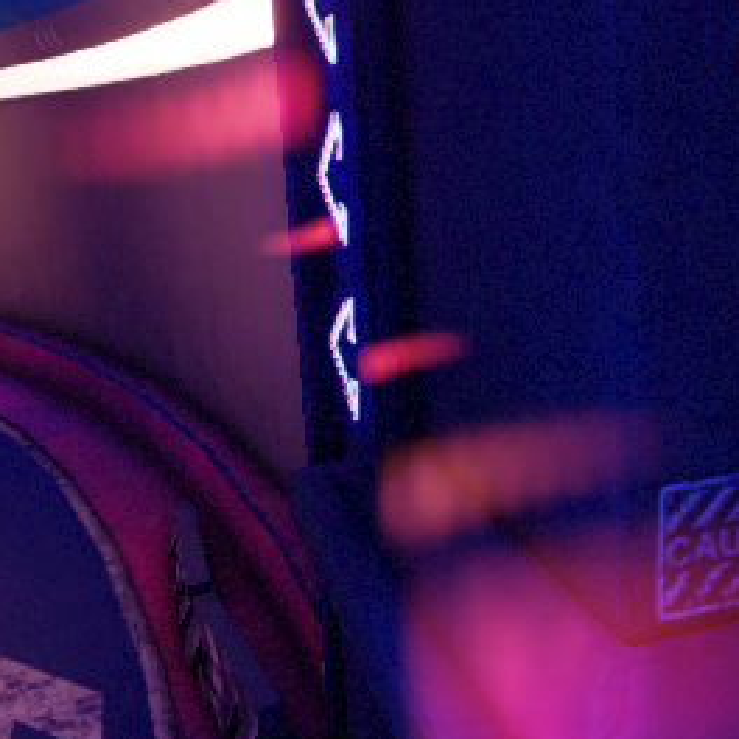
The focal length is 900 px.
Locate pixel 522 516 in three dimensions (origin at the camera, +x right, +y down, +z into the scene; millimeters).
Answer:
(764, 716, 4646)

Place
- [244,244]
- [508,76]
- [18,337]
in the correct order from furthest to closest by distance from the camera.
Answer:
[18,337]
[244,244]
[508,76]

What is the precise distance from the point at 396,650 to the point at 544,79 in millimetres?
2983

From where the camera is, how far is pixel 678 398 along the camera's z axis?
3.60 meters

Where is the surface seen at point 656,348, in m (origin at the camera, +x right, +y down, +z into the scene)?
(1.11, -0.10, 3.51)

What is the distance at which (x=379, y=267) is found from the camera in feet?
19.0

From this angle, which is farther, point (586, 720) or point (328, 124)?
point (328, 124)

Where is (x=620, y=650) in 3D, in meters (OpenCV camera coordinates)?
(1.03, 1.14, 3.88)

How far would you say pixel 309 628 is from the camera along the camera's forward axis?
10.9 meters

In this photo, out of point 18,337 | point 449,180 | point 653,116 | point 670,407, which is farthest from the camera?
point 18,337

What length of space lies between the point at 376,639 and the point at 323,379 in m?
3.46

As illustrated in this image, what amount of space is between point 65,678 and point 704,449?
1036cm

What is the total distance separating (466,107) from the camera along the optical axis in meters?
4.53

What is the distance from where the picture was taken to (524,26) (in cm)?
379

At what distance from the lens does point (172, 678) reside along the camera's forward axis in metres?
11.5

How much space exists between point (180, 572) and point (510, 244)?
10.0 metres

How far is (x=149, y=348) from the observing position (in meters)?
19.3

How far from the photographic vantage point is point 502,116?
4.14 metres

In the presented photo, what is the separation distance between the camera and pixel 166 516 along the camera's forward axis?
1594cm

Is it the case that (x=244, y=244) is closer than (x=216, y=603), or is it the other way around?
(x=216, y=603)

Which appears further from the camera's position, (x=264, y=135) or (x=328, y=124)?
(x=264, y=135)

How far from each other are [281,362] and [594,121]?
9477 millimetres

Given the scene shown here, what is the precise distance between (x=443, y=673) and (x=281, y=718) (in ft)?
18.3
